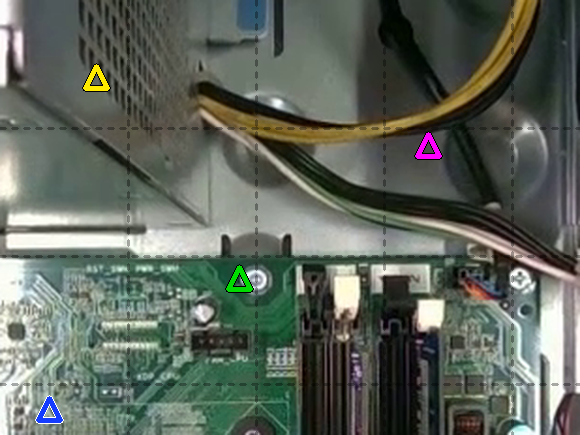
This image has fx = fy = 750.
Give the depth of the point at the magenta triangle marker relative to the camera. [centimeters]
21.8 cm
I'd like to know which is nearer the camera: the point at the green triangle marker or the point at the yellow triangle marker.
the point at the yellow triangle marker
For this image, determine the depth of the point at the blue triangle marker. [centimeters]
20.1 cm
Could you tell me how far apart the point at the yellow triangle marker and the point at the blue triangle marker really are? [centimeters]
13.6 cm
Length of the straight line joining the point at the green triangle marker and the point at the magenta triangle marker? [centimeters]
6.7 cm
